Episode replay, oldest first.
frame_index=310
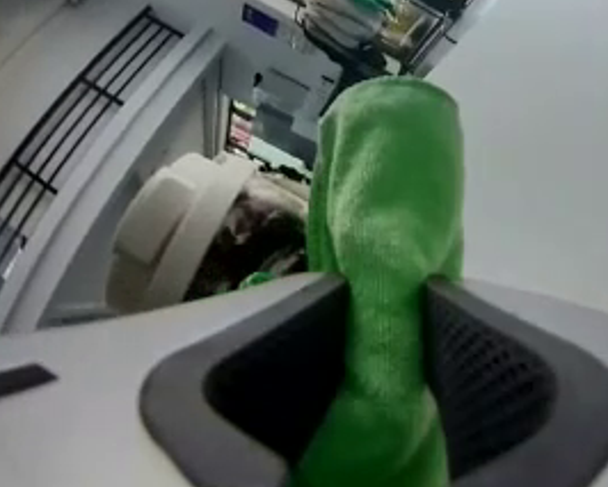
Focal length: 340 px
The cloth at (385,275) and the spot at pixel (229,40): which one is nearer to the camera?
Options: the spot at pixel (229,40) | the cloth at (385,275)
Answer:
the cloth at (385,275)
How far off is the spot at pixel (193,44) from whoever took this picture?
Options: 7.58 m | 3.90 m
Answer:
3.90 m
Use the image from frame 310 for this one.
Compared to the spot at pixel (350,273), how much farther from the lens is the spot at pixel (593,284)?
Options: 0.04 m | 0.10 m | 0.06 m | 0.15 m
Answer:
0.04 m
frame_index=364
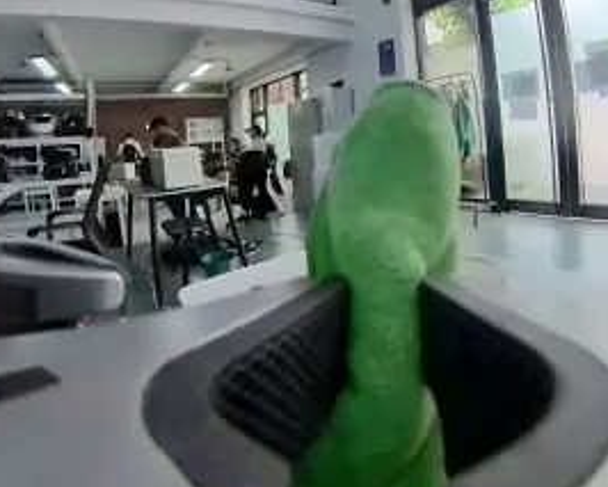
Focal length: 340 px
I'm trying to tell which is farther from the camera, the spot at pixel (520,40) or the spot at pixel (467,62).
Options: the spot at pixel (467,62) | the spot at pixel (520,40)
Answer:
the spot at pixel (467,62)
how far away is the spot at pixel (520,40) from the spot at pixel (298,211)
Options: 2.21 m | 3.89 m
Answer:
3.89 m
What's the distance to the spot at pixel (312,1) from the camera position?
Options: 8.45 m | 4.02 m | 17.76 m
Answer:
4.02 m
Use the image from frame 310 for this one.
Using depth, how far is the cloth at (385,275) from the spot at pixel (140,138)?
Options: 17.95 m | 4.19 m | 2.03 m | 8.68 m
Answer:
4.19 m
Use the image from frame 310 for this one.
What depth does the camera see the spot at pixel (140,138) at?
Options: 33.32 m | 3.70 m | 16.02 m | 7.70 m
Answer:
3.70 m
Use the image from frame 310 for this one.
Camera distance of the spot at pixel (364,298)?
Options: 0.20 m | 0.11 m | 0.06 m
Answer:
0.11 m
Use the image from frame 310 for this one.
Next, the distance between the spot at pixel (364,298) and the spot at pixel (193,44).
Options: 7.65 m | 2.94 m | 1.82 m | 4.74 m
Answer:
4.74 m
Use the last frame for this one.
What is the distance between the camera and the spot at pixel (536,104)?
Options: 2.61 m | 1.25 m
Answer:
2.61 m
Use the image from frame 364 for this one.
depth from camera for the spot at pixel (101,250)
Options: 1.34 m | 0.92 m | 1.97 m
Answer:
1.97 m
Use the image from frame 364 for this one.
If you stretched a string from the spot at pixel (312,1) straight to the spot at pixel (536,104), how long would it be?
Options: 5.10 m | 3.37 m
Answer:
3.37 m
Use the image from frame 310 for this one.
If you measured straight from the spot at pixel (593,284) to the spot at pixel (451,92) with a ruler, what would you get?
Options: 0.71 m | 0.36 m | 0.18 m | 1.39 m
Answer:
0.36 m
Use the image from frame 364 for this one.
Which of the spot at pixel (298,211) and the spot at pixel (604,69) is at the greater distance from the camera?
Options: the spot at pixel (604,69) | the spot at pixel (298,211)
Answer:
the spot at pixel (298,211)
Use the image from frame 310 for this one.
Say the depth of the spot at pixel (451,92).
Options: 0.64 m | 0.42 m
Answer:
0.42 m
